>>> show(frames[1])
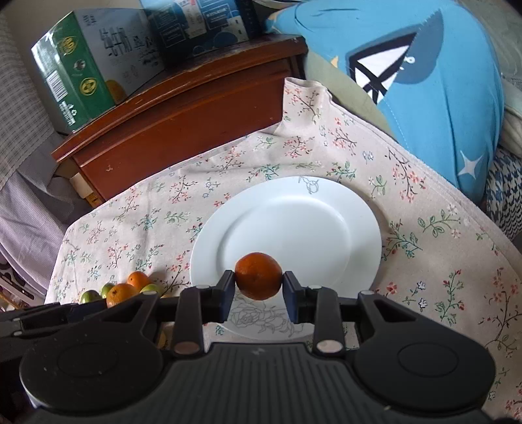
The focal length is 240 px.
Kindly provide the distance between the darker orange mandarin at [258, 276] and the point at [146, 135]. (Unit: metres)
0.358

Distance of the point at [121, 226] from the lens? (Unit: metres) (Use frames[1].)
0.378

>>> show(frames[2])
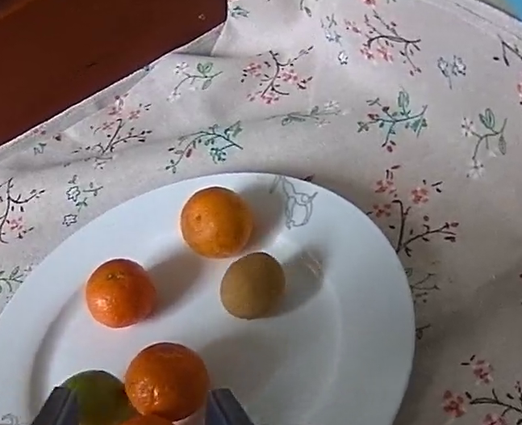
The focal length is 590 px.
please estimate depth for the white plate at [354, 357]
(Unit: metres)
0.230

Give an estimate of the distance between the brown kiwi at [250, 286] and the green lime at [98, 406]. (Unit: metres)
0.082

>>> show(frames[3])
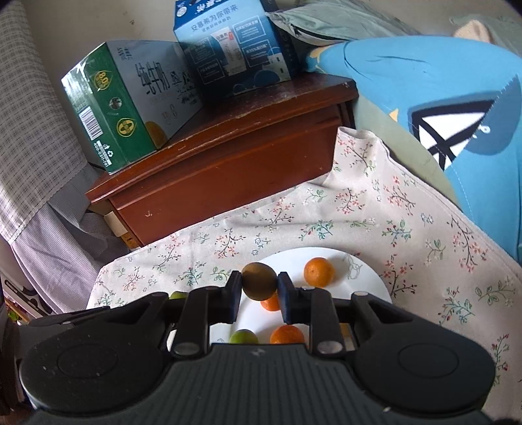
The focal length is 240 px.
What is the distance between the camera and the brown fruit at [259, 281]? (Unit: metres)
0.132

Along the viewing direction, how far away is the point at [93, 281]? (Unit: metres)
0.561

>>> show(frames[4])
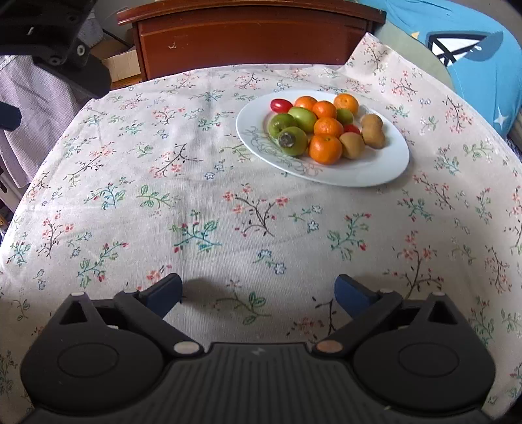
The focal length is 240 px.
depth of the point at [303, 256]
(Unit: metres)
0.171

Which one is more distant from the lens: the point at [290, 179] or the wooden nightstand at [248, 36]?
wooden nightstand at [248, 36]

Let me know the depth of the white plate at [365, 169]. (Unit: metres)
0.218

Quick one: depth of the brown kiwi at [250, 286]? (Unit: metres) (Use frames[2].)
0.258

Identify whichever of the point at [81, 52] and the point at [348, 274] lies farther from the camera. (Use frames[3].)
point at [81, 52]

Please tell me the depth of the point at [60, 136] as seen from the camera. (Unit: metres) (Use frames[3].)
0.491

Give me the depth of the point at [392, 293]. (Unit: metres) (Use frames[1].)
0.191

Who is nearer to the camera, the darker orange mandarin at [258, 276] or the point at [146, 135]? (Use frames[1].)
darker orange mandarin at [258, 276]

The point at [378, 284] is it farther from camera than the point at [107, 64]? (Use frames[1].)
Nope

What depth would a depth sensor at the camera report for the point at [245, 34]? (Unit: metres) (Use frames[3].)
0.414

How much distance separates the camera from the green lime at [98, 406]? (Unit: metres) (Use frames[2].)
0.224

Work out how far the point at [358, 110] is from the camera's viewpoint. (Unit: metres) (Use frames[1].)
0.244

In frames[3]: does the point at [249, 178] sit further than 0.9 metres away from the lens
Nope

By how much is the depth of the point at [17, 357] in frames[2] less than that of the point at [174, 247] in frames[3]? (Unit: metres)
0.151

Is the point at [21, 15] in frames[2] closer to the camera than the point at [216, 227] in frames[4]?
Nope

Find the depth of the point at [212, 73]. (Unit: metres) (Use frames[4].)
0.382

